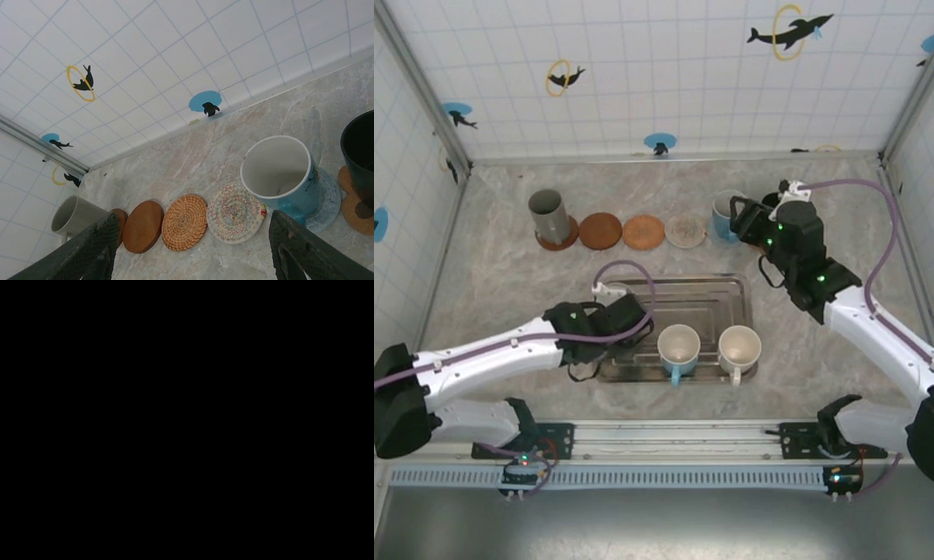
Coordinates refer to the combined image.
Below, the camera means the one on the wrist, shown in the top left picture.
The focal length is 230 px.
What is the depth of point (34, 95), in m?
0.62
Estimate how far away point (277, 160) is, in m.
0.30
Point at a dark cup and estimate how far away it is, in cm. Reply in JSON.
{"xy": [359, 151], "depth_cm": 26.8}
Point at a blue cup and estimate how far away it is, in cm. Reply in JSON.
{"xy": [280, 175], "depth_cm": 32.6}
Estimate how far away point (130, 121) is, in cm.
66.5
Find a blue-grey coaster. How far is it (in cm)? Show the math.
Position in the image: (328, 201)
Edges: (319, 232), (331, 175)
Span in the image = √((331 - 319)² + (232 - 175)²) = 58 px
Physical span ≈ 8.1 cm
Depth = focal length × physical span / span in the image = 230 × 8.1 / 58 = 32.1 cm
